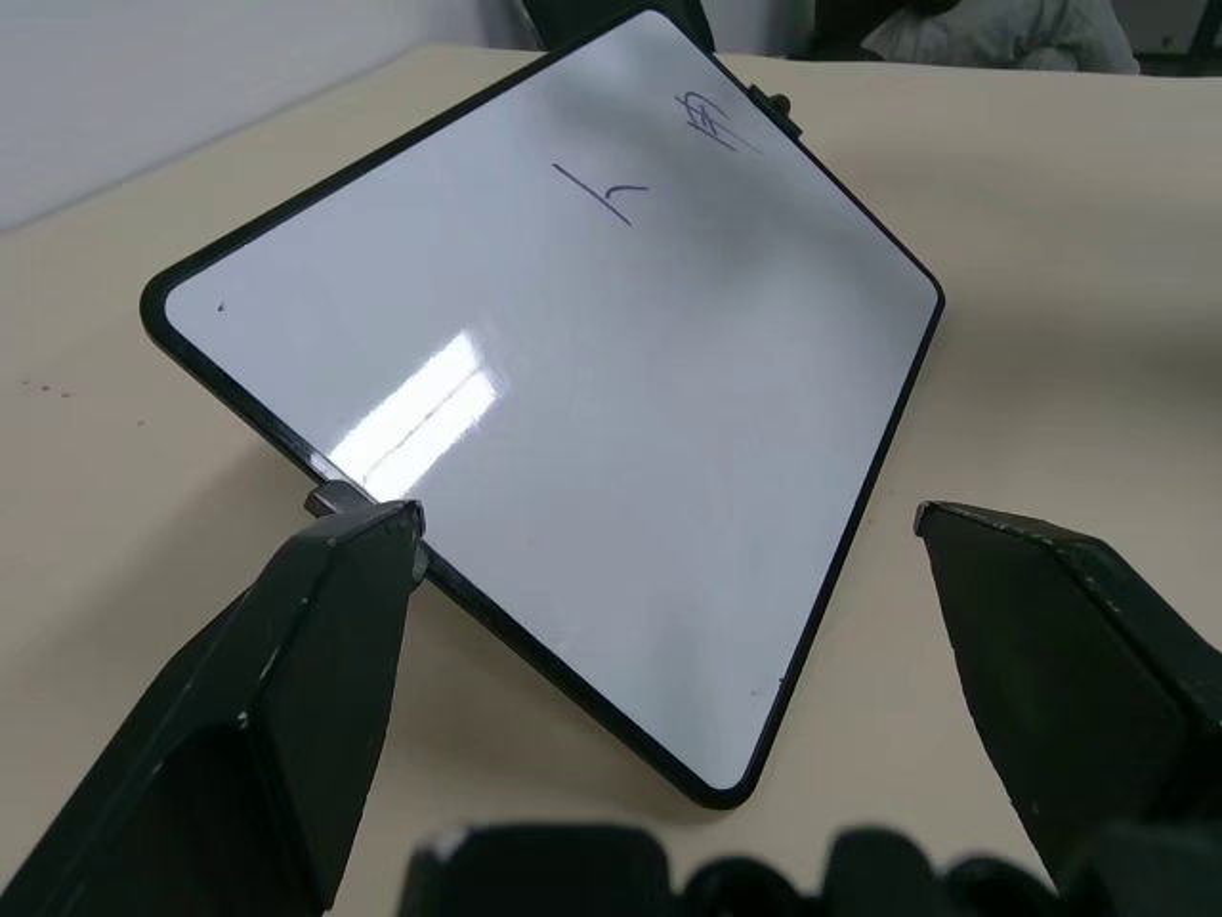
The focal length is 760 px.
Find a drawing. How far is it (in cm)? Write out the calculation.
Location: (694, 104)
Opposite edges: (676, 96), (759, 152)
Size in the image = √((759 - 676)² + (152 - 96)²) = 100 px
Actual size ≈ 4.3 cm
Distance from the camera = focal length × actual size / size in the image = 760 × 4.3 / 100 = 32.7 cm
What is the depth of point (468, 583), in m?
0.186
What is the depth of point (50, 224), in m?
0.556
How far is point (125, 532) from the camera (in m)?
0.304
